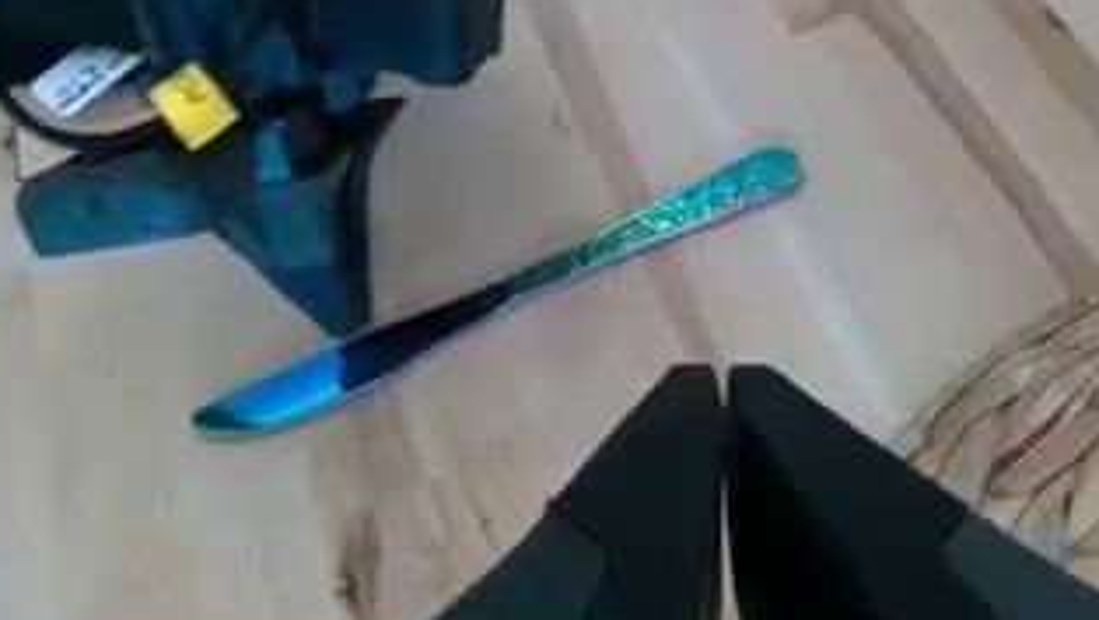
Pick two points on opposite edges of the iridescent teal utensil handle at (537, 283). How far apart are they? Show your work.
True span ≈ 22.5 cm
Endpoints: (204, 435), (800, 164)
Span in pixels = √((800 - 204)² + (435 - 164)²) = 655 px
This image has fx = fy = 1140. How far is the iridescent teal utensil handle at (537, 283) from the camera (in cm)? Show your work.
Distance from the camera = focal length × true span / span in pixels = 1140 × 22.5 / 655 = 39.2 cm
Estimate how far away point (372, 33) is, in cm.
33.4
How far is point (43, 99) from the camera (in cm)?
48.2
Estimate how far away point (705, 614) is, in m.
0.060
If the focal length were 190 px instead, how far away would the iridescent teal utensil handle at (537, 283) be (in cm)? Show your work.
Distance from the camera = focal length × true span / span in pixels = 190 × 22.5 / 655 = 6.5 cm
